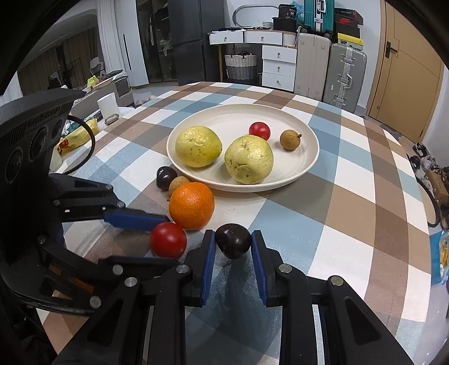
Input: Sorting by position in the frame with the lowest in the image listed first, which of the white cup or the dark plum comes first? Return JSON.
Output: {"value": "the dark plum"}
Input: Should the robot plan a narrower path for the dark plum than for the white cup? Return JSON.
Output: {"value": "yes"}
Input: Is this statement false or true: the dark plum is larger than the white cup in real life? Return JSON.
Output: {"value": "false"}
Input: Splitting the image with a vertical line between the dark plum and the white cup, is the white cup in the left or right part? Return JSON.
Output: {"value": "left"}
Input: In a top-to-bottom list of what's in the photo, would the dark plum be placed after the white cup? Return JSON.
Output: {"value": "yes"}
Input: Suppose the white cup and the dark plum swapped spots. In the image, which side of the dark plum would the white cup then be on: right or left? Return JSON.
Output: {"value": "right"}
